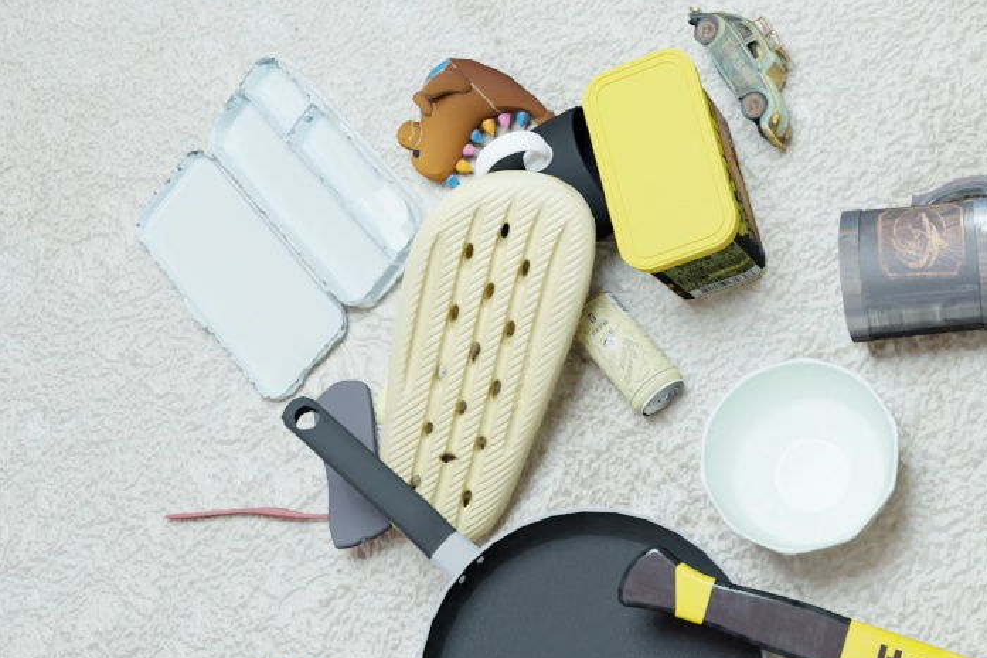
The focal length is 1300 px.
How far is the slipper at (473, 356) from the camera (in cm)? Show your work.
Edge pixels: (545, 174), (435, 508)
Physical size across the view ≈ 22.8 cm
Size in pixels = sqrt((545 - 435)^2 + (508 - 174)^2) = 352 px
Distance = focal length * physical size / size in pixels = 1300 * 22.8 / 352 = 84.2 cm
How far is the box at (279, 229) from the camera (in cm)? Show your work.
Edge pixels: (359, 136), (192, 316)
Physical size across the view ≈ 18.1 cm
Size in pixels = sqrt((359 - 192)^2 + (316 - 136)^2) = 246 px
Distance = focal length * physical size / size in pixels = 1300 * 18.1 / 246 = 95.7 cm
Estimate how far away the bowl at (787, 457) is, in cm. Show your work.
Edge pixels: (700, 456), (898, 456)
Physical size across the view ≈ 11.8 cm
Size in pixels = 898 - 700 = 198 px
Distance = focal length * physical size / size in pixels = 1300 * 11.8 / 198 = 77.5 cm
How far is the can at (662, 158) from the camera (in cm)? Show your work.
Edge pixels: (632, 60), (704, 296)
Physical size across the view ≈ 15.5 cm
Size in pixels = sqrt((704 - 632)^2 + (296 - 60)^2) = 247 px
Distance = focal length * physical size / size in pixels = 1300 * 15.5 / 247 = 81.6 cm
